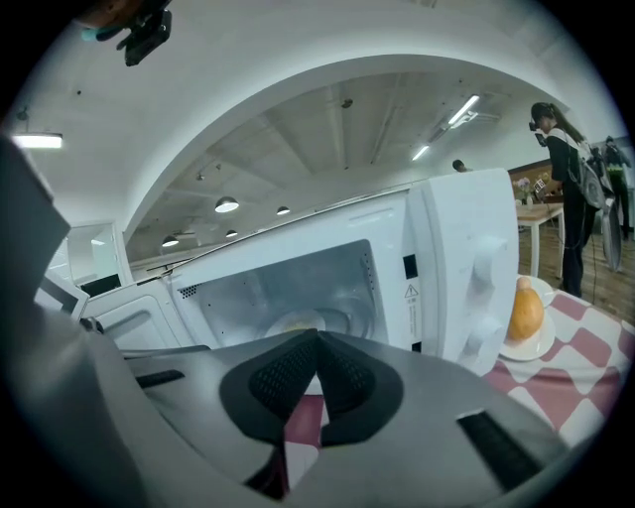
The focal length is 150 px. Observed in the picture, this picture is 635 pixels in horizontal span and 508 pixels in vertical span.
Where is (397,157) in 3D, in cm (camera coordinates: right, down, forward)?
(227.1, -270.0, 356.9)

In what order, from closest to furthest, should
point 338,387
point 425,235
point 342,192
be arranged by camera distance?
1. point 338,387
2. point 425,235
3. point 342,192

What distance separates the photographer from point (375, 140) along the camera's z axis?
3.035m

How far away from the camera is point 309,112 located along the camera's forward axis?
1.956 m

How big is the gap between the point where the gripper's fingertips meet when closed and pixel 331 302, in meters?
0.300

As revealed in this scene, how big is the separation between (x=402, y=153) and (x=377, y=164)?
796 mm

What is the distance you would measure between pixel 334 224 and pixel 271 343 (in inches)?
3.83

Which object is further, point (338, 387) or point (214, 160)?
point (214, 160)

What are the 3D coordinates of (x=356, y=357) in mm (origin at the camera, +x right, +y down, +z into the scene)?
(20, 55, 67)

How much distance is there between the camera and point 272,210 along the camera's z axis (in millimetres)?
4734

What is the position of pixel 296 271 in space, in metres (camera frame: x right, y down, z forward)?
(-0.059, 0.054, 0.401)

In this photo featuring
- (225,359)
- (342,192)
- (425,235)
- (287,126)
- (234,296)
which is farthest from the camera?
(342,192)

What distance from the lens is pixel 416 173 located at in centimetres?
353.2

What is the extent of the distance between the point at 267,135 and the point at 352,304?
3053 millimetres

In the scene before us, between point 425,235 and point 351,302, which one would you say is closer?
point 425,235

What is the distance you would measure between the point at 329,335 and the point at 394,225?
9.8 cm

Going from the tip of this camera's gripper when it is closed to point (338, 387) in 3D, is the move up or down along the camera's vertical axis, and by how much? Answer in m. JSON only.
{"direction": "down", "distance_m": 0.034}

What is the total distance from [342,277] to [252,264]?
0.935 feet

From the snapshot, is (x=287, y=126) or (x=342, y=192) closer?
(x=287, y=126)

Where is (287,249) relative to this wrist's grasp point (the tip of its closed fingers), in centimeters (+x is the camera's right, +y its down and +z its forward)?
(-2.0, -5.5, 2.5)

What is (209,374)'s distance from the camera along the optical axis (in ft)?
0.138

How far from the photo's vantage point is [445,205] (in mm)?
76

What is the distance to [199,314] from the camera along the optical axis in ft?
0.661

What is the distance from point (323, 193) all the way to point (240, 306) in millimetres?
4451

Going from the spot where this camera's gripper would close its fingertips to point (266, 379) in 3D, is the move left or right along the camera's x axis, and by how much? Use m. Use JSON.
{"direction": "left", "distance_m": 0.018}

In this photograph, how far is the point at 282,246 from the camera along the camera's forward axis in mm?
132

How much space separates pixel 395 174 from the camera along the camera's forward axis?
3.789 m
